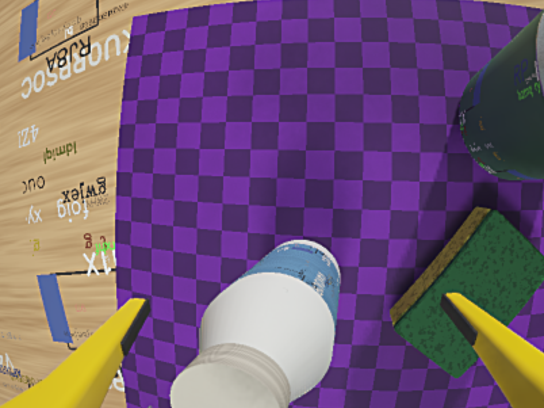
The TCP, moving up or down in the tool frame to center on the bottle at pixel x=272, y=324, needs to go 0.3cm down.
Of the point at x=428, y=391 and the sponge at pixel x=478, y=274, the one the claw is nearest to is the sponge at pixel x=478, y=274.
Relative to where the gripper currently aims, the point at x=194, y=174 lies 5.9cm to the left and 1.4cm up.
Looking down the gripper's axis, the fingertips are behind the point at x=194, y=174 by 13.6cm.
